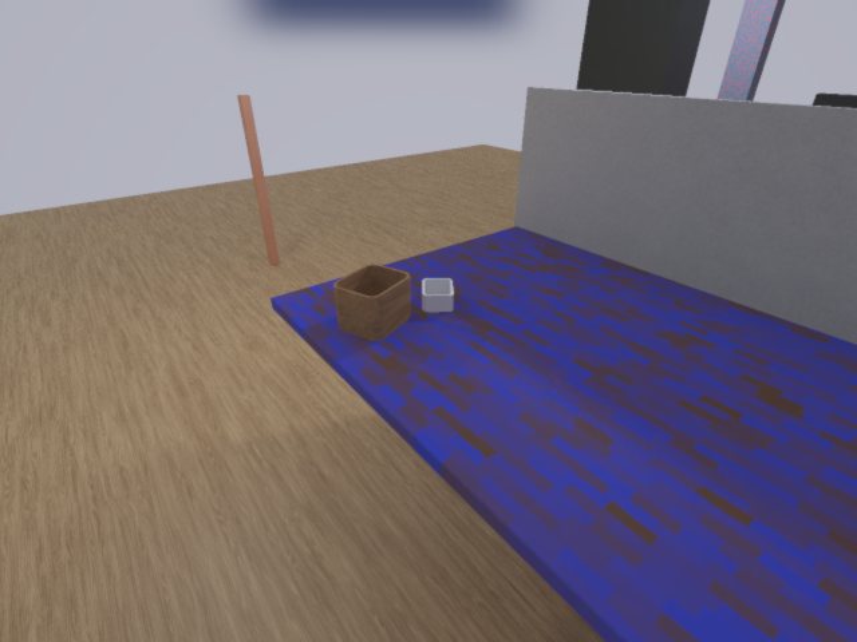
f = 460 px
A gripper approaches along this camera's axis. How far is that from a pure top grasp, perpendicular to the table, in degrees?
60
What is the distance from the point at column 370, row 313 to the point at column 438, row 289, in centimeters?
24.8
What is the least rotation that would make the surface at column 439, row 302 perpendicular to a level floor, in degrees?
2
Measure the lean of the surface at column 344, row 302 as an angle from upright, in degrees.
0
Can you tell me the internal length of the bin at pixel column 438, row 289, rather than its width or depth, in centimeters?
8.0
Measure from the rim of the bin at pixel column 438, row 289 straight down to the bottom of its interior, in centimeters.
3.5
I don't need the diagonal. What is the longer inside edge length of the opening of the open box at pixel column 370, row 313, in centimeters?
12.2
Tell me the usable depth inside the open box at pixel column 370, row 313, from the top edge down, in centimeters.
9.1
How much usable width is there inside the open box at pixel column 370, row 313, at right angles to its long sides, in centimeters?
10.3
